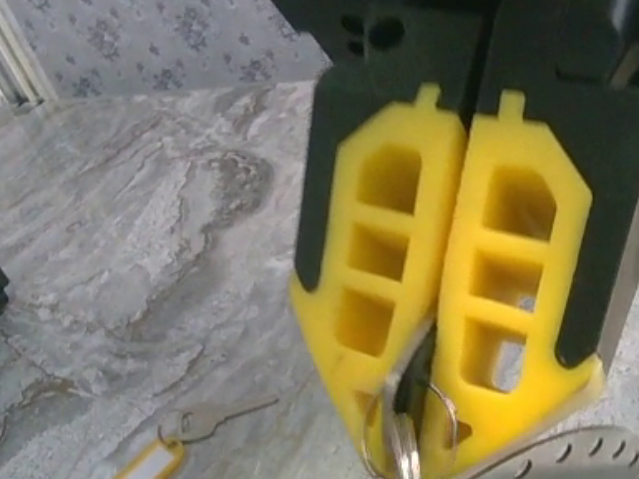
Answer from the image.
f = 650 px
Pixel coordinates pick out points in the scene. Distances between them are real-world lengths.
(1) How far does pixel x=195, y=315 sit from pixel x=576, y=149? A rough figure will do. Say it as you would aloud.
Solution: Thirty-five centimetres
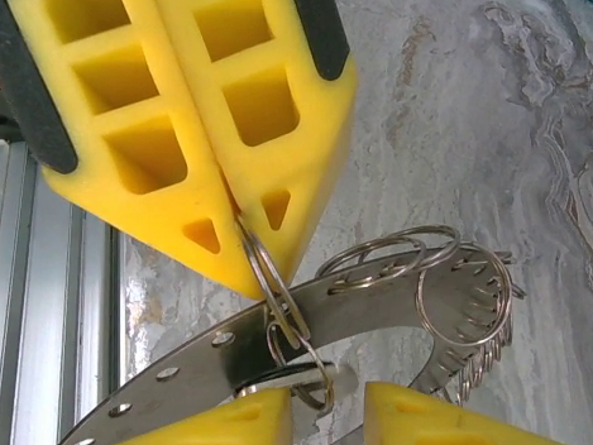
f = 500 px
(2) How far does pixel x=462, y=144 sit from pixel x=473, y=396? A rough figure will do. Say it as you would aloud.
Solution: Fifteen centimetres
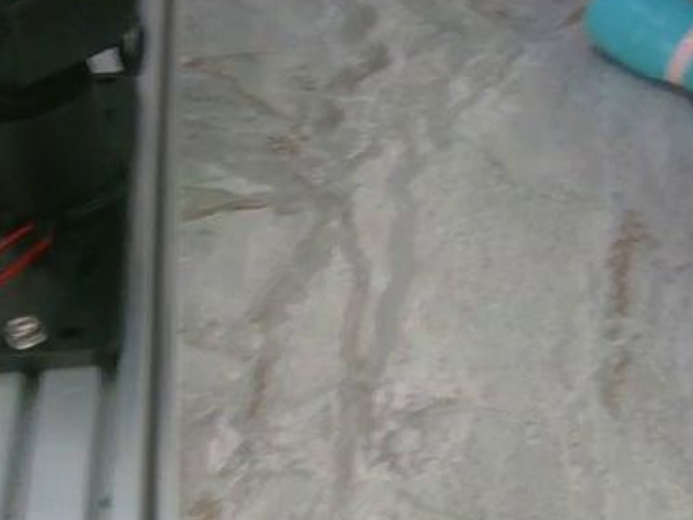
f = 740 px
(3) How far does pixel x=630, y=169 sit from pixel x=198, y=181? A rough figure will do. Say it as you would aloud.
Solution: Twenty-two centimetres
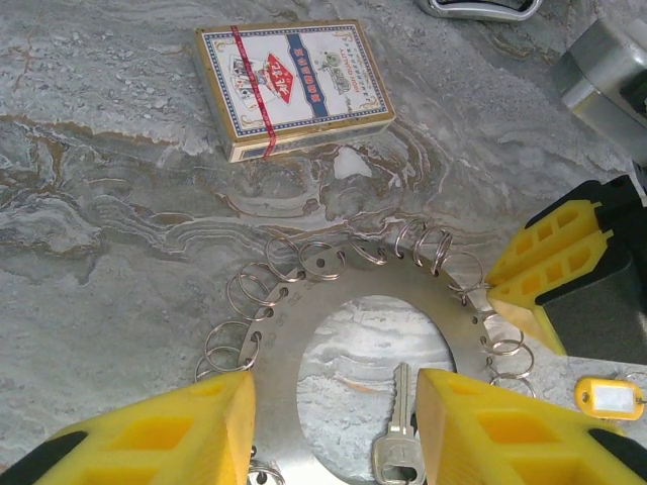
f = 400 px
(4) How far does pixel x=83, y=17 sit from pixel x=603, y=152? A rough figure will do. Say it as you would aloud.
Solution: Thirty-three centimetres
